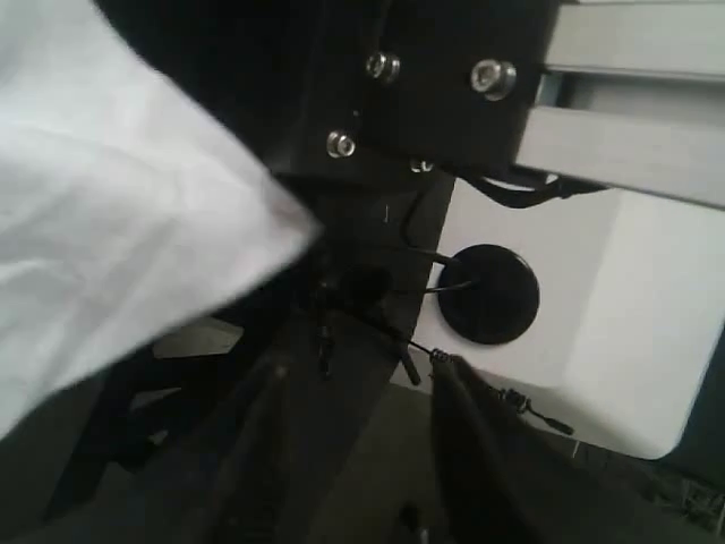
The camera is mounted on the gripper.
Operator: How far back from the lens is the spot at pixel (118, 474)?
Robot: 243 mm.
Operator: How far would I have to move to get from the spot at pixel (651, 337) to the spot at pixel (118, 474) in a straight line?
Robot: Approximately 323 mm.
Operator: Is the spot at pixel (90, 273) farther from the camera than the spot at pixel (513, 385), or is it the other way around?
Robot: Probably the spot at pixel (513, 385).
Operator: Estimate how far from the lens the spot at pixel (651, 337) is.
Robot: The depth is 368 mm.
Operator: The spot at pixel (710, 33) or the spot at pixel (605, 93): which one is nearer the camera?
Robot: The nearer one is the spot at pixel (710, 33).
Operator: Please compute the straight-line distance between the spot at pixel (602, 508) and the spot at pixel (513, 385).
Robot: I'd say 336 mm.
